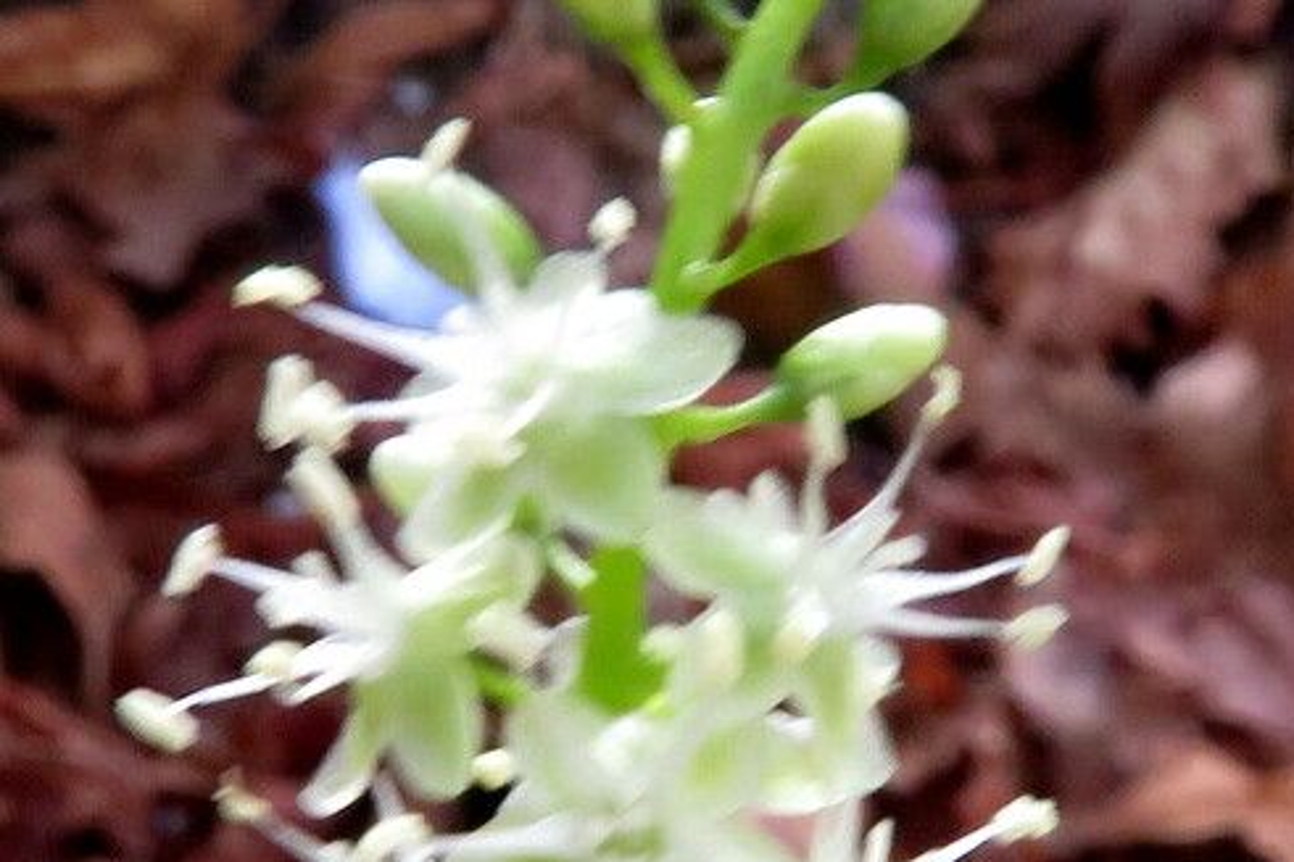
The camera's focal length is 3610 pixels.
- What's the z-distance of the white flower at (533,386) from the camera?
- 11.9 centimeters.
